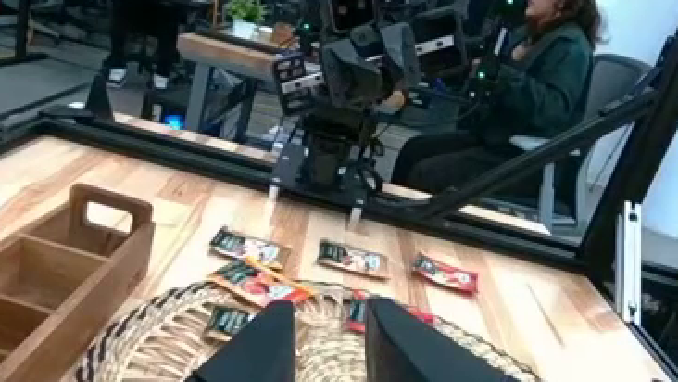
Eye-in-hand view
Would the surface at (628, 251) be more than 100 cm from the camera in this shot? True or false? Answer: false
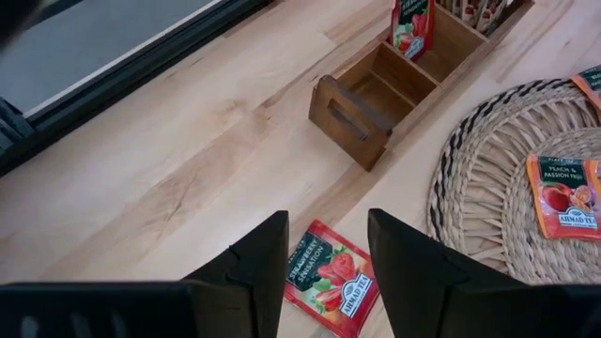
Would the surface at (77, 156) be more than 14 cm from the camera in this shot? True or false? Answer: true
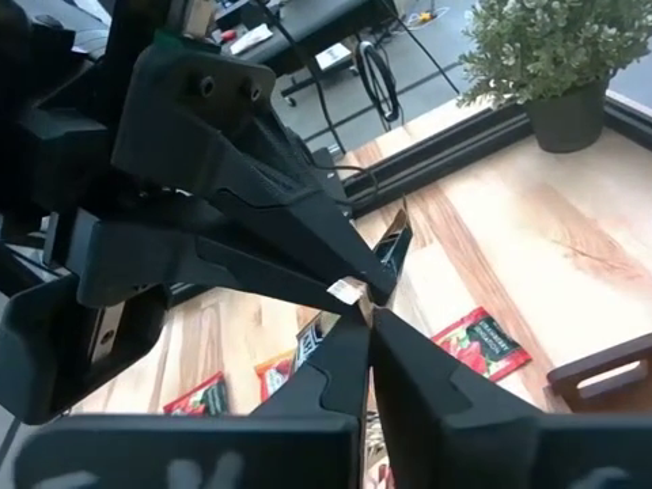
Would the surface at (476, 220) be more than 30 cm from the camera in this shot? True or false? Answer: true
